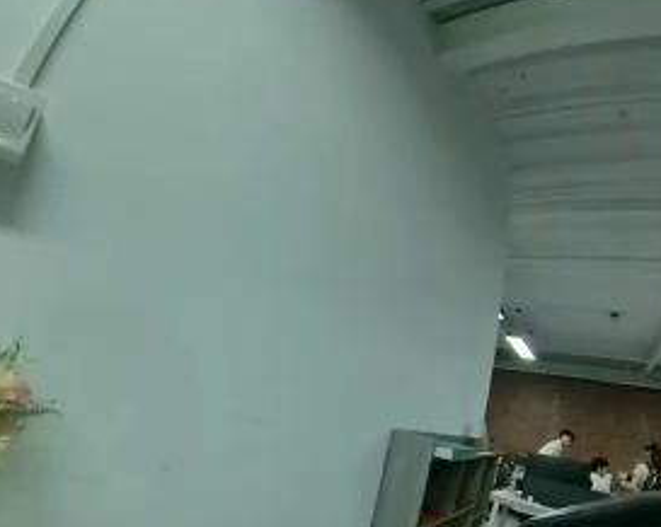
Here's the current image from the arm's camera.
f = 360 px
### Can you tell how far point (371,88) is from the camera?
1023 millimetres

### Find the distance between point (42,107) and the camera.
379 millimetres

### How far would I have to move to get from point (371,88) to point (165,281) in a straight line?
789 millimetres

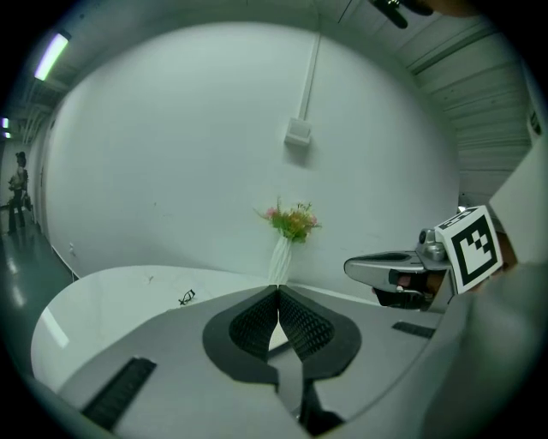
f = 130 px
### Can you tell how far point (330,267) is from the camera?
546 millimetres

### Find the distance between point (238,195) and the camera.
454 millimetres

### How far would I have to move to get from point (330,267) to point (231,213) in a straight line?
482 millimetres

